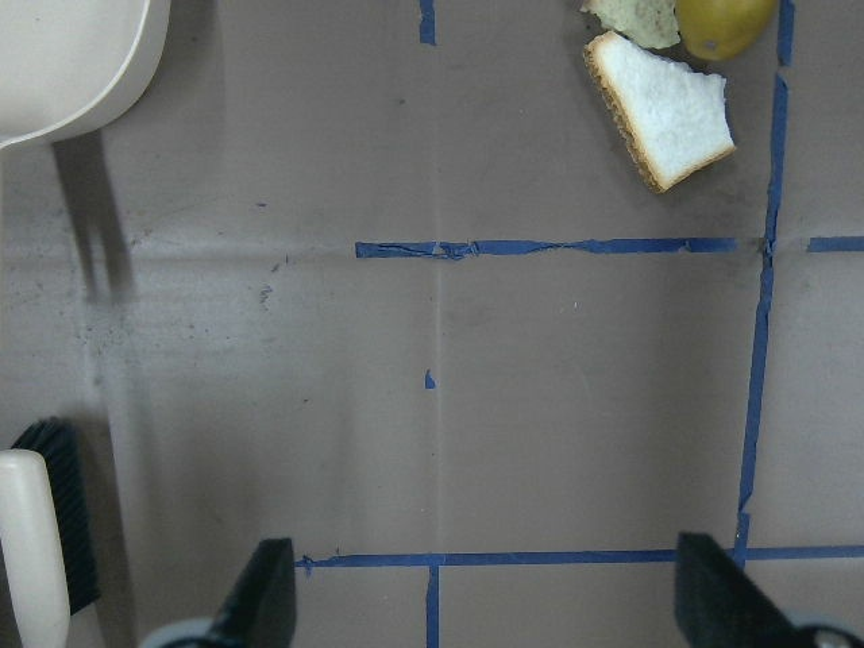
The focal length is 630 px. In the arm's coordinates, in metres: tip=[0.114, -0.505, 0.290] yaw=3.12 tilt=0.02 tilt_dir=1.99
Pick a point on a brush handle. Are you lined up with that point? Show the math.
Brush handle: at (29, 519)
Going straight down, the gripper lands at: (449, 351)
Error right in the image ≈ -0.285 m
Error up in the image ≈ -0.100 m
Image right, in the arm's axes = (cos(yaw), sin(yaw)) = (cos(3.12), sin(3.12)) = (-1.000, 0.022)
Image up, in the arm's axes = (-sin(yaw), cos(yaw)) = (-0.022, -1.000)
Move = error right × image right + error up × image up = -0.285 × (-1.000, 0.022) + (-0.100) × (-0.022, -1.000) = (0.287, 0.094) m
New position = tip + move = (0.114, -0.505) + (0.287, 0.094) = (0.401, -0.411) m
Length of the move = √(0.287² + 0.094²) = 0.302 m
Lined up (within 0.02 m)? 0.302 ≥ 0.02, so no
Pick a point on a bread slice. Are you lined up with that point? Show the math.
Bread slice: at (667, 107)
Going straight down, the gripper lands at: (449, 351)
Error right in the image ≈ 0.145 m
Error up in the image ≈ 0.162 m
Image right, in the arm's axes = (cos(yaw), sin(yaw)) = (cos(3.12), sin(3.12)) = (-1.000, 0.022)
Image up, in the arm's axes = (-sin(yaw), cos(yaw)) = (-0.022, -1.000)
Move = error right × image right + error up × image up = 0.145 × (-1.000, 0.022) + 0.162 × (-0.022, -1.000) = (-0.149, -0.159) m
New position = tip + move = (0.114, -0.505) + (-0.149, -0.159) = (-0.035, -0.664) m
Length of the move = √((-0.149)² + (-0.159)²) = 0.218 m
Lined up (within 0.02 m)? 0.218 ≥ 0.02, so no
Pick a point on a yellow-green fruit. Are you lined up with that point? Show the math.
Yellow-green fruit: at (718, 27)
Going straight down, the gripper lands at: (449, 351)
Error right in the image ≈ 0.160 m
Error up in the image ≈ 0.200 m
Image right, in the arm's axes = (cos(yaw), sin(yaw)) = (cos(3.12), sin(3.12)) = (-1.000, 0.022)
Image up, in the arm's axes = (-sin(yaw), cos(yaw)) = (-0.022, -1.000)
Move = error right × image right + error up × image up = 0.160 × (-1.000, 0.022) + 0.200 × (-0.022, -1.000) = (-0.164, -0.196) m
New position = tip + move = (0.114, -0.505) + (-0.164, -0.196) = (-0.050, -0.701) m
Length of the move = √((-0.164)² + (-0.196)²) = 0.256 m
Lined up (within 0.02 m)? 0.256 ≥ 0.02, so no
